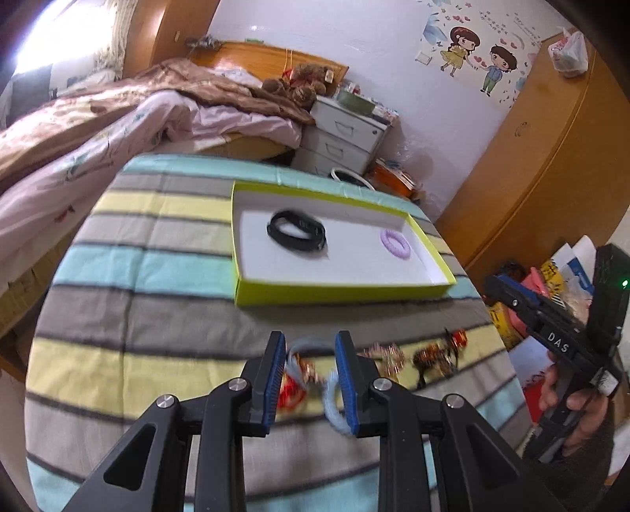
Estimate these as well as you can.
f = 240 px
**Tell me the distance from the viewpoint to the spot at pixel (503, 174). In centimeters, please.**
Roughly 81.2 centimeters.

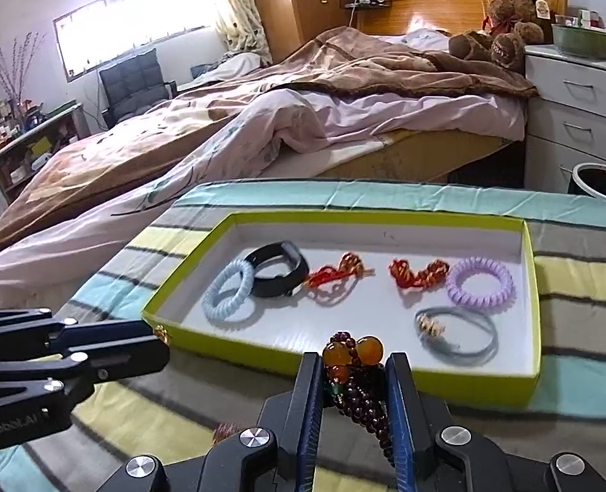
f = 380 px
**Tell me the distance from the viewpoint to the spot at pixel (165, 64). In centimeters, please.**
Roughly 251.2 centimeters.

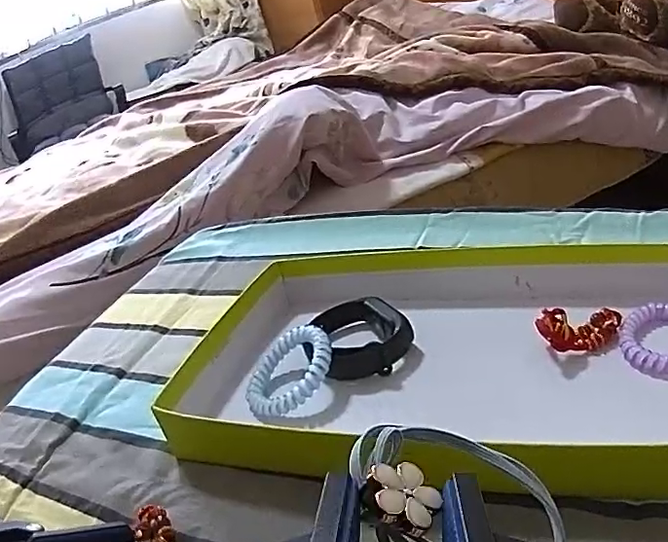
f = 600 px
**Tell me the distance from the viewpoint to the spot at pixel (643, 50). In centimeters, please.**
Roughly 109.8 centimeters.

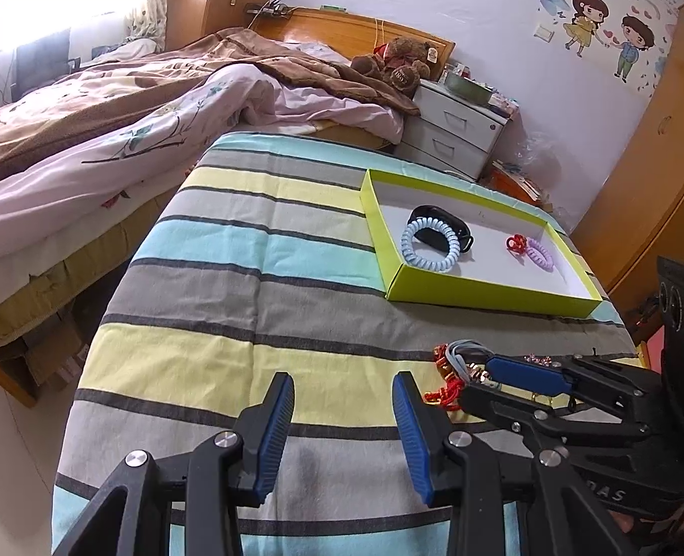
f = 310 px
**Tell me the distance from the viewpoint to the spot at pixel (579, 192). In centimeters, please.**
Roughly 126.7 centimeters.

